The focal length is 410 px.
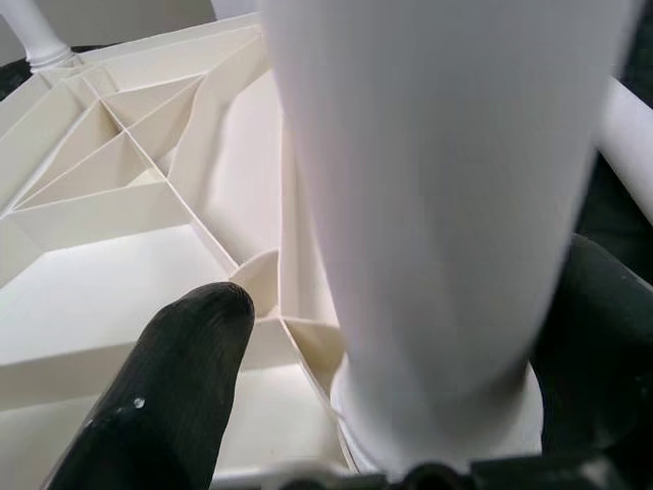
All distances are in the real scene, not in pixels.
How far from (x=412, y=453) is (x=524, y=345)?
2.9 cm

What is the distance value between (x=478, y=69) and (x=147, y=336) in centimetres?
6.4

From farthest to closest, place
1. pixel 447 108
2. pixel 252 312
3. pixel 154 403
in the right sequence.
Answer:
pixel 252 312 → pixel 154 403 → pixel 447 108

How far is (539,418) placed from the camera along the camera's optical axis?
3.18 inches

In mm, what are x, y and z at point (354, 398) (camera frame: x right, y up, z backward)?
(6, -33, -85)

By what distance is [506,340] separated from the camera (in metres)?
0.062

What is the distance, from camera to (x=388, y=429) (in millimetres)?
77

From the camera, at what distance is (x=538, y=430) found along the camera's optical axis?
0.270 feet

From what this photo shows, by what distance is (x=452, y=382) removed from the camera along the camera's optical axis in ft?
0.209

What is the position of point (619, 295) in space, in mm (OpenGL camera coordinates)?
(43, -8, -61)

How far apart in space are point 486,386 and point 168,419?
5.0 cm

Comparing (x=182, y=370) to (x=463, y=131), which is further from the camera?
(x=182, y=370)

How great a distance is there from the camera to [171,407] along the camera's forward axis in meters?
0.063

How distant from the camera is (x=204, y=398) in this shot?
7.1 centimetres

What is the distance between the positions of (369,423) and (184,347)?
0.039 meters

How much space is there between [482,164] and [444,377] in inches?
1.36

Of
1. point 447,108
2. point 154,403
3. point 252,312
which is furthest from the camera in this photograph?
point 252,312

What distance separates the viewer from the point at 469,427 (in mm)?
75

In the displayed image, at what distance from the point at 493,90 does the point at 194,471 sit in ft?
0.226

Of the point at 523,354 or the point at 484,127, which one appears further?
the point at 523,354

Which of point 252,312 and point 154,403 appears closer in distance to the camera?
point 154,403

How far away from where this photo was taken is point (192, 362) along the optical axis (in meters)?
0.069

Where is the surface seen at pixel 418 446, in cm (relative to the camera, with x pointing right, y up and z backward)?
(1.7, -3.8, -7.5)
